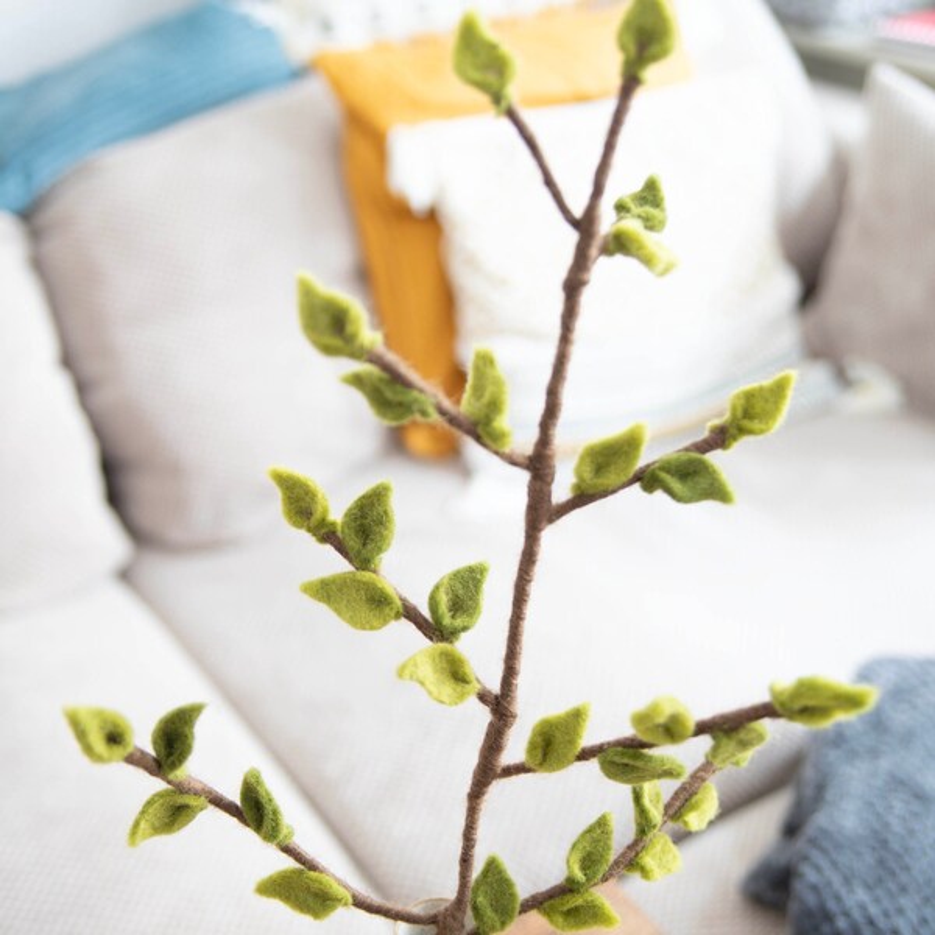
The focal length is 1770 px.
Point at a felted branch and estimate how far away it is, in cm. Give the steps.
Pixel: (289, 850)
Edge pixels: (130, 753), (429, 924)
Span in pixels = √((429 - 130)² + (924 - 753)²) = 344 px
True span ≈ 15.8 cm
Depth = focal length × true span / span in pixels = 1770 × 15.8 / 344 = 81.3 cm
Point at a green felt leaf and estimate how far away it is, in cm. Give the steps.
Pixel: (822, 700)
Edge pixels: (773, 700), (876, 700)
Span in pixels = 876 - 773 = 103 px
True span ≈ 4.3 cm
Depth = focal length × true span / span in pixels = 1770 × 4.3 / 103 = 73.9 cm
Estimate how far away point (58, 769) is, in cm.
121.5
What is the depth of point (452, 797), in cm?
120.6
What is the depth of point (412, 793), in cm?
121.6
